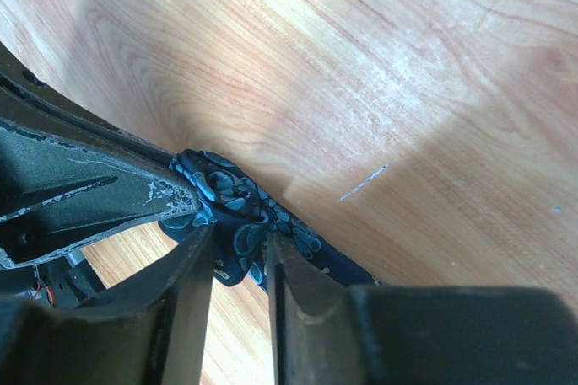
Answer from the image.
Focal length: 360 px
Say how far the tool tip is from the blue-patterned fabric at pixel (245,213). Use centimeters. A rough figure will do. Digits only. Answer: 1
